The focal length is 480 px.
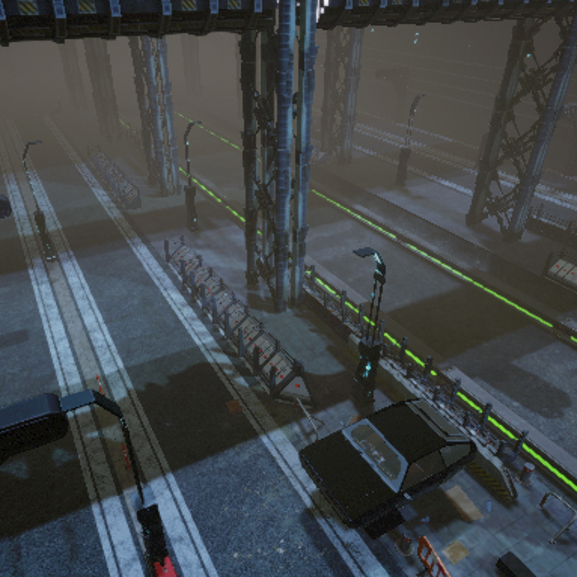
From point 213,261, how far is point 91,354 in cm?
835

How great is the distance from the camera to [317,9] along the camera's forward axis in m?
15.8

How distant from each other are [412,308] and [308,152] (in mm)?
9387

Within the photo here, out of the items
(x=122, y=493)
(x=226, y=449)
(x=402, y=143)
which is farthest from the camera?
(x=402, y=143)

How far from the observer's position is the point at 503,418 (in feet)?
52.2

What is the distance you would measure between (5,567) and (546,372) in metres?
18.9

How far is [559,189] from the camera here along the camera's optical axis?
110ft

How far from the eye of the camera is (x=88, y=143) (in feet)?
137

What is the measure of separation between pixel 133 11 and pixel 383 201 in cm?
2155

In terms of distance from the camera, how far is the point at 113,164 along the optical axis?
3357 cm

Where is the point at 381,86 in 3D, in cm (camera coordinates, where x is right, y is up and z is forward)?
(919, 1998, 5034)

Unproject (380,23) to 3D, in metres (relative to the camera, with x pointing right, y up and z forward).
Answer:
(3.08, 8.97, 17.32)

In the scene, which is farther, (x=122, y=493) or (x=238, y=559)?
(x=122, y=493)

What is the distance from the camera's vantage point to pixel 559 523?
12308 mm

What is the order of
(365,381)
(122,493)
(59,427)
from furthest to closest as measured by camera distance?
(365,381), (122,493), (59,427)

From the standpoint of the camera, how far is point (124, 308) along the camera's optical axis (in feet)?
66.3

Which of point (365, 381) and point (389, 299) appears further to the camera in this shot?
point (389, 299)

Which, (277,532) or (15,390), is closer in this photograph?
(277,532)

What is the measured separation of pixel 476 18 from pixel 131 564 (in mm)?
21605

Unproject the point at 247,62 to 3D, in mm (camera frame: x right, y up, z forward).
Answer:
(-1474, 7851, 17426)

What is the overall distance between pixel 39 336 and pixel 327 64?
27866mm

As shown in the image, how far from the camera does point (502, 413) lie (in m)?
16.1

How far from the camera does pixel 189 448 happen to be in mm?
13906
